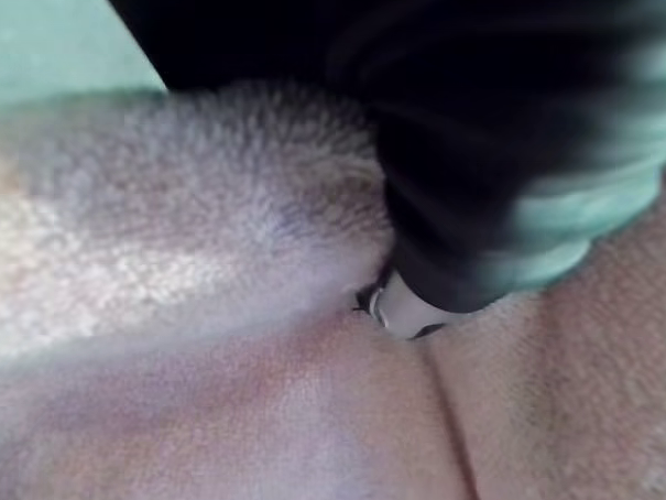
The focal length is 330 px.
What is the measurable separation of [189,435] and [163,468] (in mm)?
12

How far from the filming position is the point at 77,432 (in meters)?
0.11

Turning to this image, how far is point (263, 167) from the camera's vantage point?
82 millimetres

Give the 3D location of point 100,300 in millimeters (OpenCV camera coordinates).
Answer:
(-63, 14, 93)

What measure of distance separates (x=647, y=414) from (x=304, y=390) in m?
0.10

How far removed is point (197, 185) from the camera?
3.22 inches

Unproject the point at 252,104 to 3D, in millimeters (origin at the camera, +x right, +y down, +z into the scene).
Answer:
(-18, -32, 75)

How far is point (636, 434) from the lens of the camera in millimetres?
89

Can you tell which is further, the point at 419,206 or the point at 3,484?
the point at 3,484

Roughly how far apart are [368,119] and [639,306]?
0.10 metres

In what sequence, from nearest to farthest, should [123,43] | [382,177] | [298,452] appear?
[123,43] → [382,177] → [298,452]

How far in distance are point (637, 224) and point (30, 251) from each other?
0.16m

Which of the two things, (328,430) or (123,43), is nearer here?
(123,43)

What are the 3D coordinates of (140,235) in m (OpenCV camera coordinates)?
(-0.048, -0.004, 0.085)

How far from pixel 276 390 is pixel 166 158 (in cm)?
8.0

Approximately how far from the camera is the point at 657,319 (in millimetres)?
93

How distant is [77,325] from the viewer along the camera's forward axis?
0.10m

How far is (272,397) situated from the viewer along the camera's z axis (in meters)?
0.11

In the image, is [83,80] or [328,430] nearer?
[83,80]

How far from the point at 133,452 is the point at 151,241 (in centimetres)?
7.3

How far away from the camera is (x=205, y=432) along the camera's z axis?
111mm

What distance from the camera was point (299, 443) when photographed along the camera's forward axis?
109mm

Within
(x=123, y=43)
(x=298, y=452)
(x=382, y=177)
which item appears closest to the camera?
(x=123, y=43)
